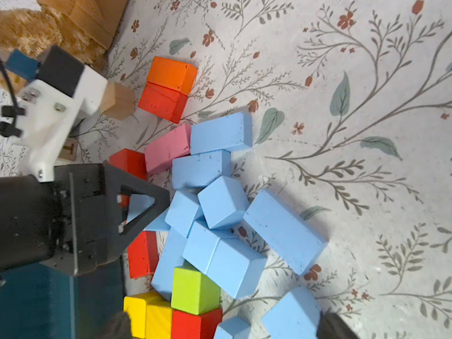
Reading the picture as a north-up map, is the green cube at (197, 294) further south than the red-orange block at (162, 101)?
yes
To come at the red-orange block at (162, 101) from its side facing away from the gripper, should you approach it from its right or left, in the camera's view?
left
